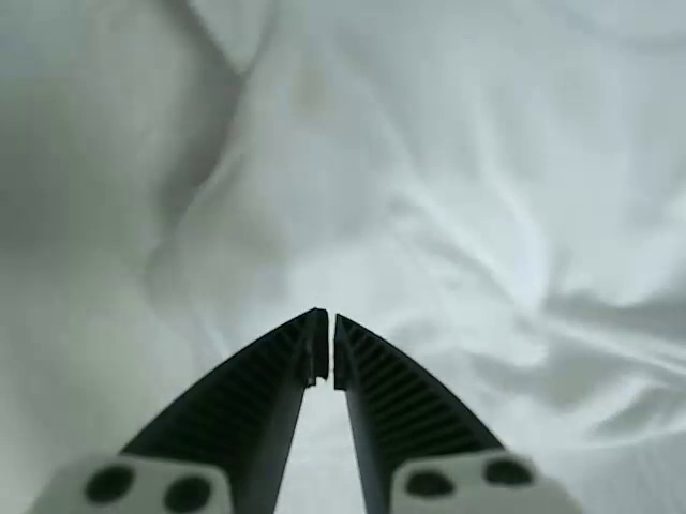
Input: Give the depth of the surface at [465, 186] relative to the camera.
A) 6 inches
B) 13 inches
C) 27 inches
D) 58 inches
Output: A
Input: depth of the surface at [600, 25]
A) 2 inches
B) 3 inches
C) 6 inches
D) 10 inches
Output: C
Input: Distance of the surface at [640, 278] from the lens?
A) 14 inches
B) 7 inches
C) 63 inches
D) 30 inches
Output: B
